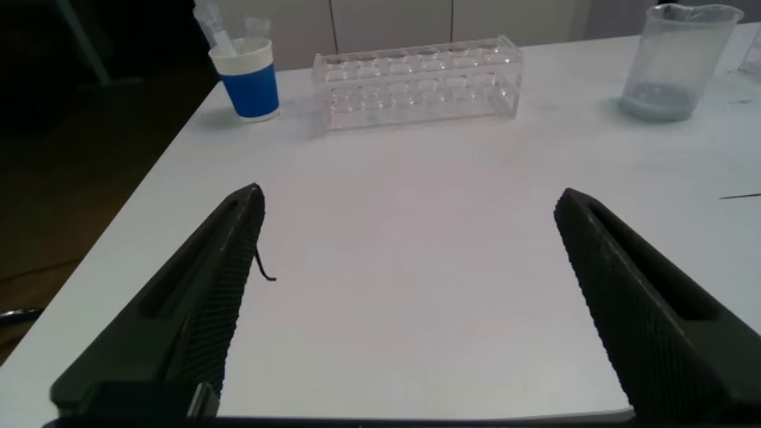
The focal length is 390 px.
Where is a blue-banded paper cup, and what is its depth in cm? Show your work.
Pixel: (246, 69)
Endpoints: (239, 39), (249, 122)
Size in the image = √((249 - 239)² + (122 - 39)²) = 84 px
Actual size ≈ 10.2 cm
Depth = focal length × actual size / size in the image = 390 × 10.2 / 84 = 47.4 cm
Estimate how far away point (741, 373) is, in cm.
6.2
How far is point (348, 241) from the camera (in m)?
0.325
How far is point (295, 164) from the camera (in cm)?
42.6
